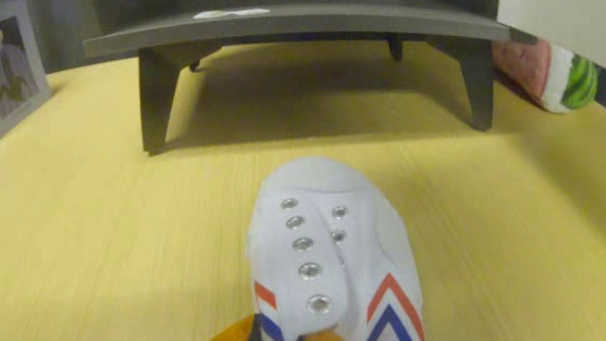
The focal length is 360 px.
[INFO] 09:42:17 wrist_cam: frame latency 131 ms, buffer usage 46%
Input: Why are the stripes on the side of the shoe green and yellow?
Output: They're actually red and blue.
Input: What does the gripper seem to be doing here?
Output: It seems to be picking up or placing a shoe near a dark raised stand.
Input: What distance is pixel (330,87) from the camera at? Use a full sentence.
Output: Pixel (330,87) is at a depth of 41.5 cm.
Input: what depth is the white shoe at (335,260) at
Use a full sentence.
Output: The white shoe at (335,260) is at a depth of 14.9 cm.
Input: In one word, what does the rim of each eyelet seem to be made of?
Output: Metal
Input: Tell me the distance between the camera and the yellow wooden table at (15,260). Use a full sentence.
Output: The yellow wooden table at (15,260) appears at a camera distance of 19.1 cm.
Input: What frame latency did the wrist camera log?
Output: The wrist camera logged a frame latency of 131 ms.
